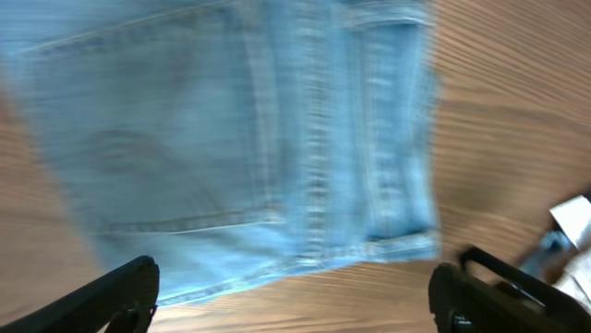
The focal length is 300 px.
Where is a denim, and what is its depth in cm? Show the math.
Position in the image: (226, 117)
Edge pixels: (40, 152), (428, 152)
Apparent size = 428 - 40 = 388 px
True size: about 31.7 cm
Depth = focal length * true size / apparent size = 300 * 31.7 / 388 = 24.5 cm
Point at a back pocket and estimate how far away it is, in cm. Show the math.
Position in the image: (152, 110)
Edge pixels: (35, 135), (276, 108)
Apparent size = sqrt((276 - 35)^2 + (135 - 108)^2) = 243 px
True size: about 17.0 cm
Depth = focal length * true size / apparent size = 300 * 17.0 / 243 = 21.0 cm
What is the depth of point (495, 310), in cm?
6.6
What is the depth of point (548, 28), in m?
0.26
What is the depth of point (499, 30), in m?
0.26
